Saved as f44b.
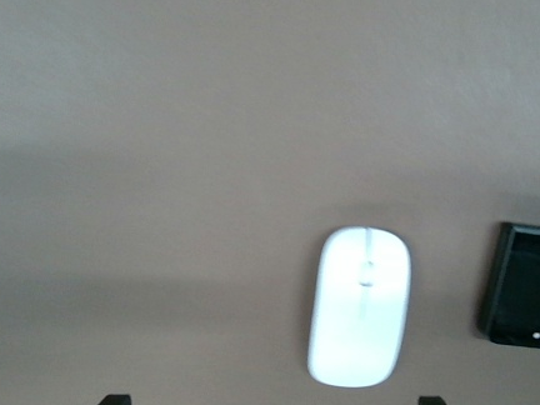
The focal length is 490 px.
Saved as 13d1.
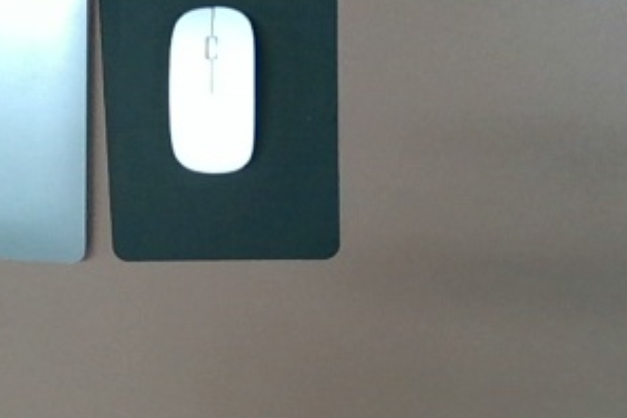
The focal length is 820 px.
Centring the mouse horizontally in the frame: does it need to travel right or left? right
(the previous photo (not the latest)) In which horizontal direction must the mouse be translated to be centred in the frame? left
